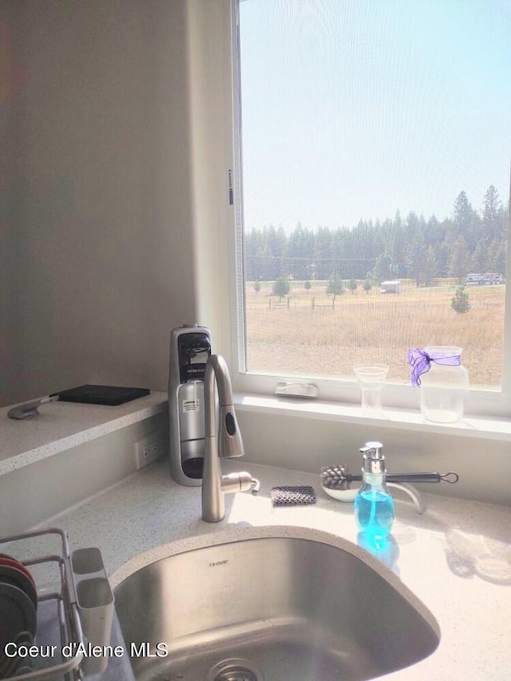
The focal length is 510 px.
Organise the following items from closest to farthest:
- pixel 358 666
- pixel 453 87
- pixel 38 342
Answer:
pixel 358 666
pixel 453 87
pixel 38 342

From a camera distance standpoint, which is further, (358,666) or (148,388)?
(148,388)

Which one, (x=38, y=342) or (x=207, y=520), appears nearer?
(x=207, y=520)

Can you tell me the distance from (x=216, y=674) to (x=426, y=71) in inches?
57.5

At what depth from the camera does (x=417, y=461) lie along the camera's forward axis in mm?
1263

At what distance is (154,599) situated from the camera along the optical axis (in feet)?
3.50

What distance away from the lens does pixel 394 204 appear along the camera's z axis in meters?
1.34

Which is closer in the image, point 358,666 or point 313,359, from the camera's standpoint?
point 358,666

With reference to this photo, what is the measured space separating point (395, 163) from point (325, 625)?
112 cm

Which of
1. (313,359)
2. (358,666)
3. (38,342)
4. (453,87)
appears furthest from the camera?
(38,342)

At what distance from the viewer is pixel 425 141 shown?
128 cm

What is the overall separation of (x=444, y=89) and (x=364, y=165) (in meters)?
0.26

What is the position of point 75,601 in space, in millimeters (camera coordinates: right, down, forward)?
(-251, 365, 708)

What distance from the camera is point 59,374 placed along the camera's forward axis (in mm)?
1761

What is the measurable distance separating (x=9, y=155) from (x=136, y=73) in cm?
57

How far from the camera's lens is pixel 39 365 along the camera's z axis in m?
1.80

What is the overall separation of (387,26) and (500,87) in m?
0.33

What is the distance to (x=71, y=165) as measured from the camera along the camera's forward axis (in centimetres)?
164

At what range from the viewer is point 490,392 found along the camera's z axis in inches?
50.1

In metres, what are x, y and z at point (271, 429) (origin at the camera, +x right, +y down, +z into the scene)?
(0.04, 0.26, 1.45)

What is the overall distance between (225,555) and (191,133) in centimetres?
113

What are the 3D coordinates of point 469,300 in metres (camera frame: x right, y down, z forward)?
(0.54, -0.10, 1.27)

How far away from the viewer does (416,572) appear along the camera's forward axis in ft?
3.08
